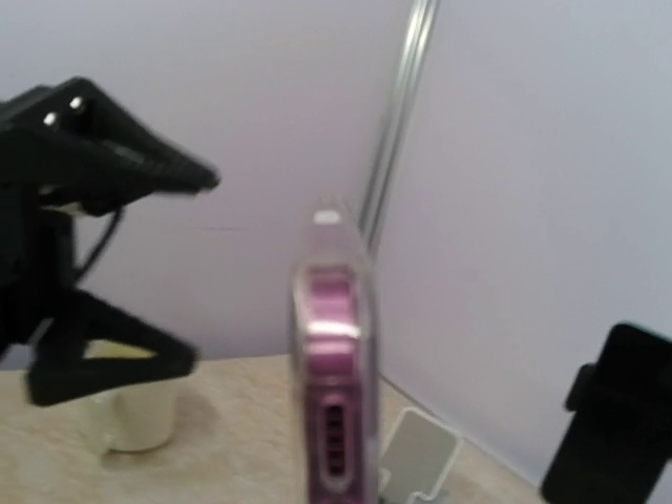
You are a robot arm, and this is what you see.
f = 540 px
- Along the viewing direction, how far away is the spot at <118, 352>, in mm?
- 539 millimeters, roughly.
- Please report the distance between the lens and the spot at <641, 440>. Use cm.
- 31.3 centimeters from the camera.
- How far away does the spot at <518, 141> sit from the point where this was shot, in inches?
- 26.7 inches, roughly.
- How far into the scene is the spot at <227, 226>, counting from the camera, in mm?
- Maybe 732 millimeters.
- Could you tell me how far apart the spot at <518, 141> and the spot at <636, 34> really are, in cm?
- Roughly 20.1 centimeters in a straight line.
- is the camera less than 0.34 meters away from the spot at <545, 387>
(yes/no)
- no
